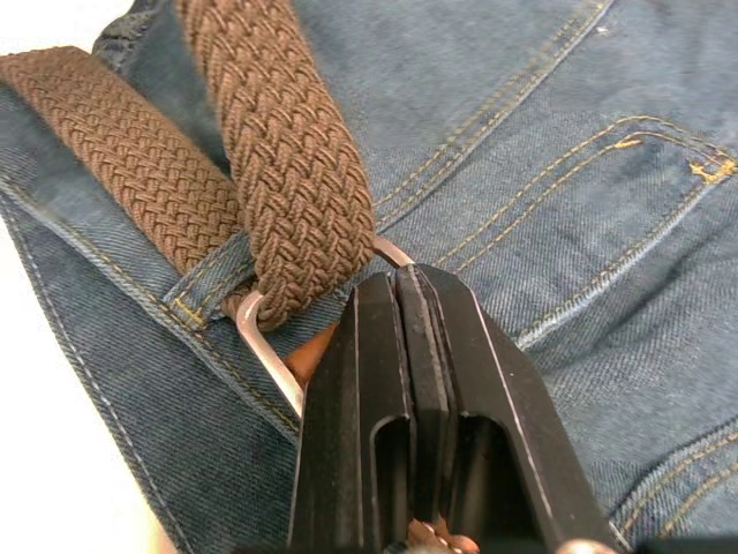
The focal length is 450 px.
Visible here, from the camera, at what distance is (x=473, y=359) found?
6.4cm

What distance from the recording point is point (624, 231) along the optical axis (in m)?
0.121

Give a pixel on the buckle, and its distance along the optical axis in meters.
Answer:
(266, 349), 0.091 meters

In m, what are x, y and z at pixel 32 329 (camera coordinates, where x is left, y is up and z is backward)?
(0.091, -0.015, -0.122)

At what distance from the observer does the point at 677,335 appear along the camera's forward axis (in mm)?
106

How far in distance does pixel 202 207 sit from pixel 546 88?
12.7 cm

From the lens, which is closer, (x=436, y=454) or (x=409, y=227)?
(x=436, y=454)

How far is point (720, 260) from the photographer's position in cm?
11.8

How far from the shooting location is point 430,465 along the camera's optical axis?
0.062m

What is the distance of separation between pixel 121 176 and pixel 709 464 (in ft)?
0.514

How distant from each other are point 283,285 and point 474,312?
0.124 feet

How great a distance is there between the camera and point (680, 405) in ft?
0.330

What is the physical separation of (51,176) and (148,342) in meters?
0.067

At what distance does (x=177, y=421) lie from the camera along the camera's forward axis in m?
0.103

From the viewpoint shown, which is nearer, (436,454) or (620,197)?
(436,454)

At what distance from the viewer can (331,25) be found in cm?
17.8

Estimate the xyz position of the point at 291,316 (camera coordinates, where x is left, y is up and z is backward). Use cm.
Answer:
(1.8, -1.0, -10.4)
